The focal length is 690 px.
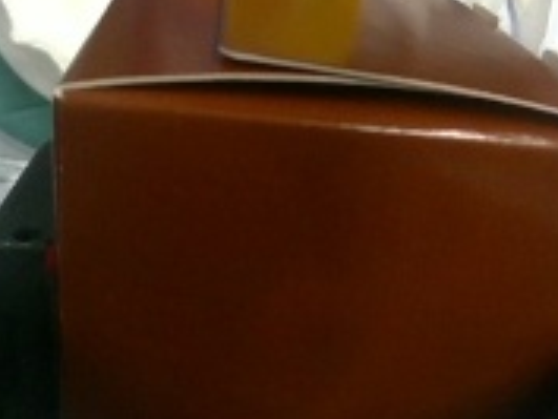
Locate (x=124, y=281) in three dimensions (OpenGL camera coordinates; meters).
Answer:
(-0.016, -0.007, -0.070)

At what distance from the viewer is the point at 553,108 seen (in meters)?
0.070

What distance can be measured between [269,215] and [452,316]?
0.023 metres

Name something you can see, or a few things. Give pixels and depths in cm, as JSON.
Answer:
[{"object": "brown carton", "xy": [332, 300], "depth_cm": 7.3}]

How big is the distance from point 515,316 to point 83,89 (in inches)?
1.98

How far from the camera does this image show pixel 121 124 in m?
0.062

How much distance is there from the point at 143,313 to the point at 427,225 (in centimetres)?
3.0

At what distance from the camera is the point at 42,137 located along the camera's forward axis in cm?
24.3

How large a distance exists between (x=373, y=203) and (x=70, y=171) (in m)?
0.029

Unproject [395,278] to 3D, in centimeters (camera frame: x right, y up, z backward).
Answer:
(1.2, -0.7, -7.2)

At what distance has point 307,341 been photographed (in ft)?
0.245

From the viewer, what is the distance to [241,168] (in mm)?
65

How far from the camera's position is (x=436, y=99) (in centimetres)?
6.9

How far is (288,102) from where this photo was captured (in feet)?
0.214

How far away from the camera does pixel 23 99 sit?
24.5 cm
